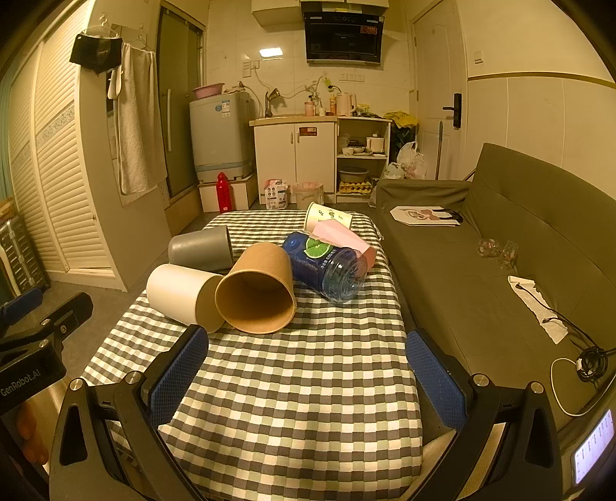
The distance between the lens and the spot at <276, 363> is 23 cm.
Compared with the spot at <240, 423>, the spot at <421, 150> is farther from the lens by 164 cm.
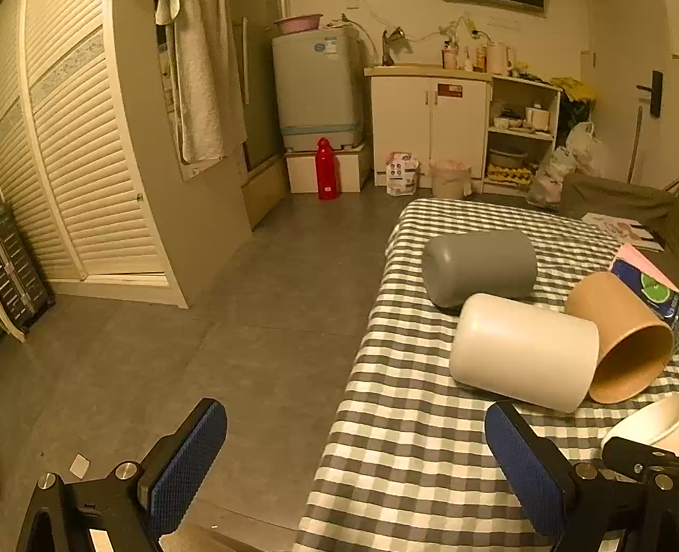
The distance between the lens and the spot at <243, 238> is 156 cm.
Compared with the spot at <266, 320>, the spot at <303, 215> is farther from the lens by 70 cm.
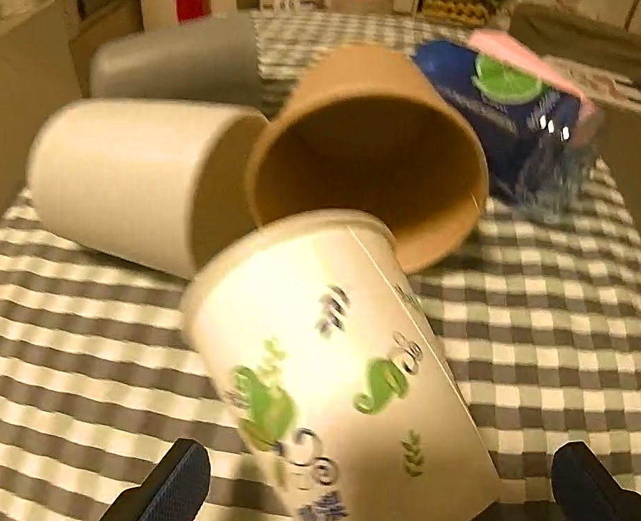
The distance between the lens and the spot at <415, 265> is 18 cm.
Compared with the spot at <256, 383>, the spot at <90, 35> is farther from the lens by 126 cm.
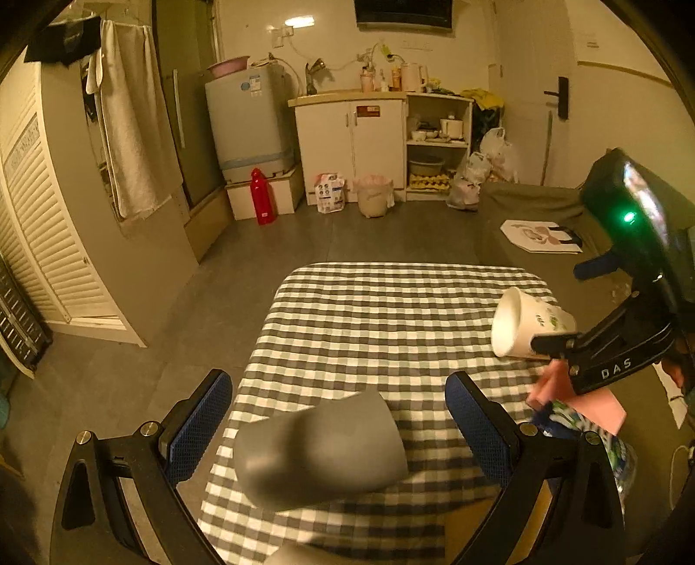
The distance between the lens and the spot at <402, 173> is 163 cm.
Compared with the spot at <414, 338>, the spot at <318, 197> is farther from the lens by 142 cm.
